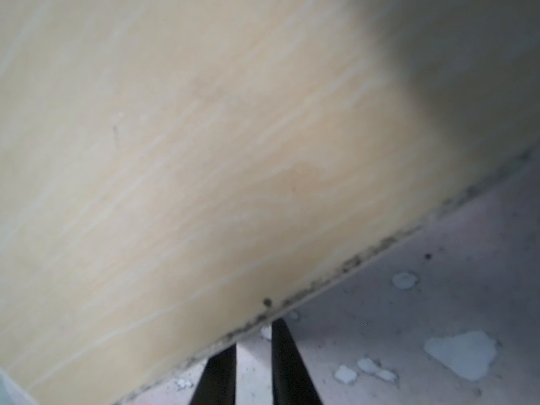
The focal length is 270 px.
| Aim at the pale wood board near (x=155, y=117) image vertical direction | up |
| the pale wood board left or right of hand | left |
